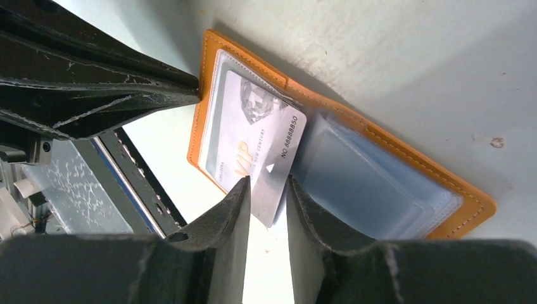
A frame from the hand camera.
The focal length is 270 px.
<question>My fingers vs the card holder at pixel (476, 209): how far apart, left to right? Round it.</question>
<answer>Right 0.08 m</answer>
